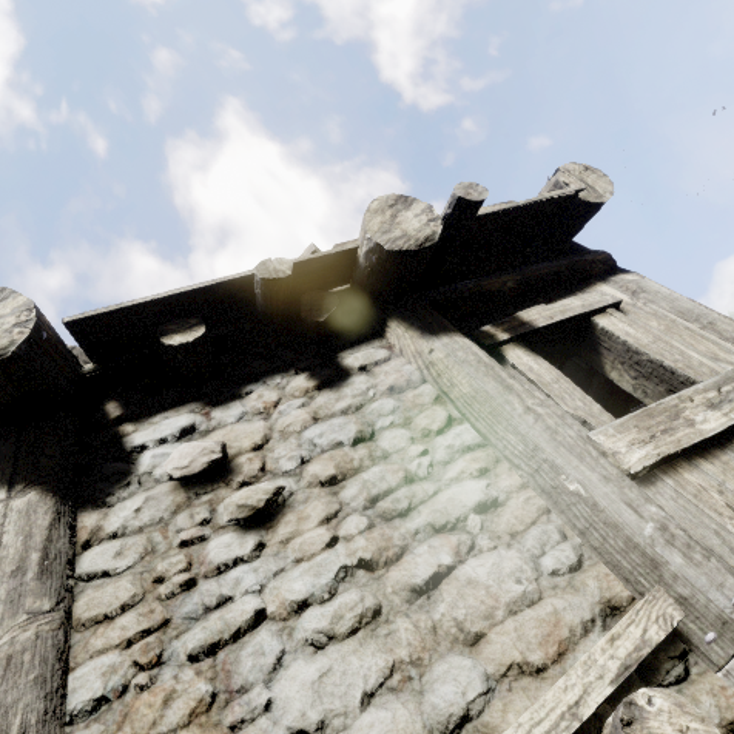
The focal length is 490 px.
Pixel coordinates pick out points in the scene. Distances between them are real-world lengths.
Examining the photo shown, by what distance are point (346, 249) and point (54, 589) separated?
8.33ft

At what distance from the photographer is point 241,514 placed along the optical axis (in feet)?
7.86

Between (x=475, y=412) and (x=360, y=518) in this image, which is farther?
(x=475, y=412)

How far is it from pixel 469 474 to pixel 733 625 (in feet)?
3.89

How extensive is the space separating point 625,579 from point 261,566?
1571 millimetres

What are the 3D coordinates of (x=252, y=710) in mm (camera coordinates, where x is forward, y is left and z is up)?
(1821, 407, -1211)

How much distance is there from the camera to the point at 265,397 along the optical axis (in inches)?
126

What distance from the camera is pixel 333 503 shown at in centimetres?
254

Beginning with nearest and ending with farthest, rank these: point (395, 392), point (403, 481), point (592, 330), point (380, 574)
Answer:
1. point (380, 574)
2. point (403, 481)
3. point (395, 392)
4. point (592, 330)

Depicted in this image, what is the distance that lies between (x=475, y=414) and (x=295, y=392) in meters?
1.15

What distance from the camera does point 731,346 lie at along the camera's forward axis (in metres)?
3.63

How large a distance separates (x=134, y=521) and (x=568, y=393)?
2659 millimetres

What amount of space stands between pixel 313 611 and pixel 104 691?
0.80 metres

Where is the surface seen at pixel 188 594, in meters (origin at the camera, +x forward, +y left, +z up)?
(2.18, 0.76, -0.97)

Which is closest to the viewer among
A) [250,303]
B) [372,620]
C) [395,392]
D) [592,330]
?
[372,620]

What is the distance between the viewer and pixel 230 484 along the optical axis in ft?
8.73

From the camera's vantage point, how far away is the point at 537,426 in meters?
2.69

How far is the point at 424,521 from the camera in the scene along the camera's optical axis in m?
2.42

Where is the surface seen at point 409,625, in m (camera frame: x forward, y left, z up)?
(2.04, -0.17, -1.03)

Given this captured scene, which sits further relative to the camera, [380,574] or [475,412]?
[475,412]

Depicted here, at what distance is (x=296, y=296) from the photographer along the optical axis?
383cm

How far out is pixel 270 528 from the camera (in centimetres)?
244
